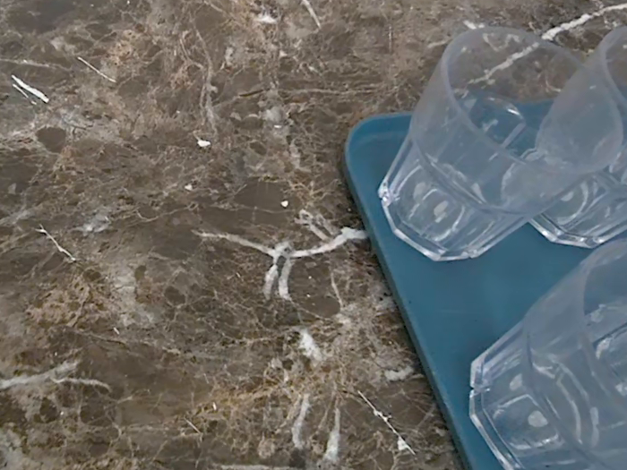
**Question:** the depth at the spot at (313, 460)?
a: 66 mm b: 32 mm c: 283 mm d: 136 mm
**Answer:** c

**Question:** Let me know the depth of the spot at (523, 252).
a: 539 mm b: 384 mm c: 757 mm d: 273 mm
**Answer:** b

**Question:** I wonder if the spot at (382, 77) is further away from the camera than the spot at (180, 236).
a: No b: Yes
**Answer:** b

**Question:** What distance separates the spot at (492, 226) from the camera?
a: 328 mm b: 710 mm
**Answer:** a

